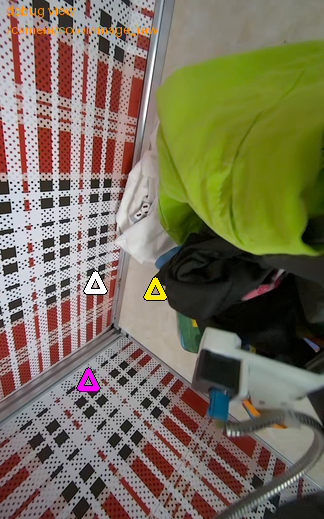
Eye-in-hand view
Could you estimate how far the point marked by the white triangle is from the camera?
about 57 cm
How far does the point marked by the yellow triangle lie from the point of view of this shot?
about 52 cm
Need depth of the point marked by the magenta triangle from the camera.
about 59 cm
